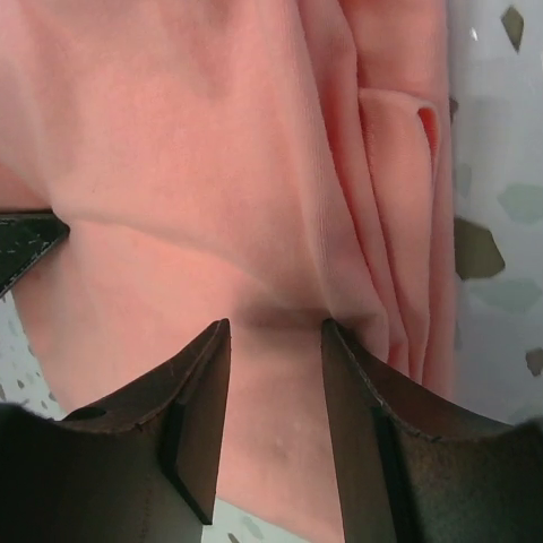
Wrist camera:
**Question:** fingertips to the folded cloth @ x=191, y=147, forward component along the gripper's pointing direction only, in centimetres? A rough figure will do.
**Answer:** Projected onto the approach axis, the distance from the fingertips to the folded cloth @ x=191, y=147 comes to 5 centimeters.

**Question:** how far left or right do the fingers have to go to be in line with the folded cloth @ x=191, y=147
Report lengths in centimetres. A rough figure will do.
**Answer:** The horizontal offset in the image from the tool tip to the folded cloth @ x=191, y=147 is 3 centimeters to the left.

